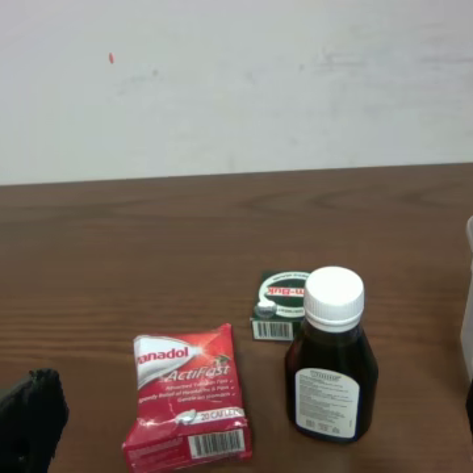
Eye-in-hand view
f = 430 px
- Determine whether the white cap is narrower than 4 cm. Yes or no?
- Yes
